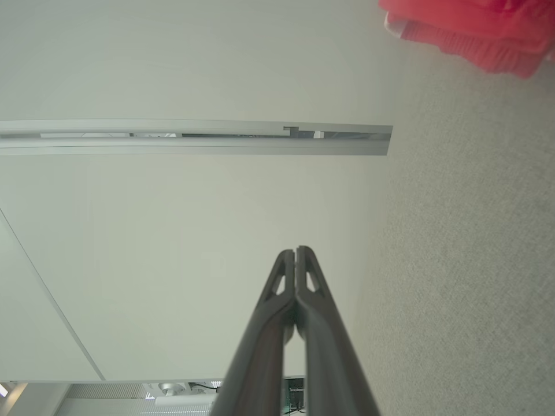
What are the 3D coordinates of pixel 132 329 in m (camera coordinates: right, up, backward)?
(-0.490, -0.411, -0.971)

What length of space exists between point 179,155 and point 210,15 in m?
0.298

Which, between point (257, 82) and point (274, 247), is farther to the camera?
point (274, 247)

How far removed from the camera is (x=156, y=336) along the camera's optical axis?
3.229ft

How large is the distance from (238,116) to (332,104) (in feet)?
0.687

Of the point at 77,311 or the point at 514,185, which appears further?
the point at 77,311

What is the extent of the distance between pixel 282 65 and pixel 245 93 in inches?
3.88

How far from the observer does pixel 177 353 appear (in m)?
1.031

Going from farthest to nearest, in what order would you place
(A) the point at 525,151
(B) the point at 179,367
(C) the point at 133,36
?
(B) the point at 179,367
(C) the point at 133,36
(A) the point at 525,151

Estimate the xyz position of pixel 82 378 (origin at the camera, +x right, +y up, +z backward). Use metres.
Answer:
(-0.755, -0.661, -1.100)

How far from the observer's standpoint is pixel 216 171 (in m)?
0.694

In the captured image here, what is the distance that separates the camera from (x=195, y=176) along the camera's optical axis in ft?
2.297

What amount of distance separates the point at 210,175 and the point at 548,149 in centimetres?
63.6

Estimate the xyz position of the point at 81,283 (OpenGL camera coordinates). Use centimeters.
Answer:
(-59.2, -22.8, -87.0)

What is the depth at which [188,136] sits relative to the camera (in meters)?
0.665

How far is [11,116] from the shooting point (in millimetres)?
639

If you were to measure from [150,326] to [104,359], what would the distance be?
0.294 metres

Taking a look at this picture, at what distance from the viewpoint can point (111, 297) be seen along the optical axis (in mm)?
896

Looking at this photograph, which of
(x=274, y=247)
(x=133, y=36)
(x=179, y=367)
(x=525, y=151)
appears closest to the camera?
(x=525, y=151)

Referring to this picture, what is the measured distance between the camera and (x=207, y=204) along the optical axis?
0.737 meters

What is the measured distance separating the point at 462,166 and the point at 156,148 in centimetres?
62.5

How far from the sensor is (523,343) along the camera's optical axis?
0.552 feet

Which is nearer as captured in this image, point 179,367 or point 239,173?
point 239,173
